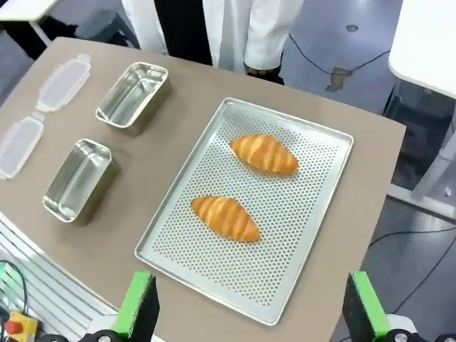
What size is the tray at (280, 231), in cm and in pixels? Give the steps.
Actual span: about 40.9 cm
Edge pixels: (202, 294), (286, 114)
Apparent span = sqrt((286 - 202)^2 + (294 - 114)^2) = 199 px
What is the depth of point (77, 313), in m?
0.736
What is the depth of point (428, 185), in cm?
129.5
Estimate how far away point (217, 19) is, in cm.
74.5
